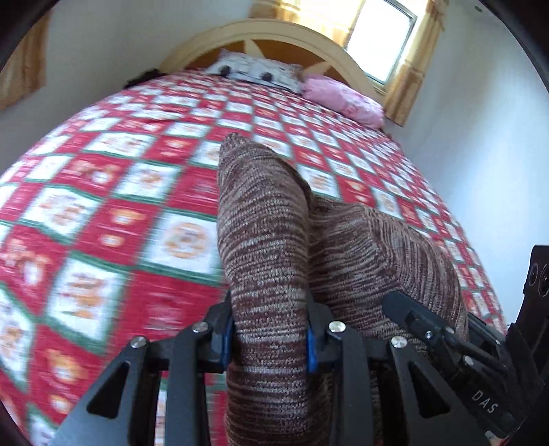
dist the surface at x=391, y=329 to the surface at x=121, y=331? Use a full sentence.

Between the surface at x=391, y=329 and the surface at x=121, y=331, the distance is 0.212 metres.

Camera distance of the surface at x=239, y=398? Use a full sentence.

From the lens, the surface at x=239, y=398 is about 0.075 metres away.

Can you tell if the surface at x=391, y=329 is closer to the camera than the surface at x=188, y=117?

Yes.

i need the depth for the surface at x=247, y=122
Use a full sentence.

From the lens, the surface at x=247, y=122 is about 0.528 metres away.

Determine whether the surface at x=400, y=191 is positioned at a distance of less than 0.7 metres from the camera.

Yes.

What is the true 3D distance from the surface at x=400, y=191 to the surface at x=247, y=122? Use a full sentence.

distance from the surface at x=400, y=191 to the surface at x=247, y=122 is roughly 0.490 metres

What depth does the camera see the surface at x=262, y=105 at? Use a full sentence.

The camera sees the surface at x=262, y=105 at a depth of 0.670 metres.

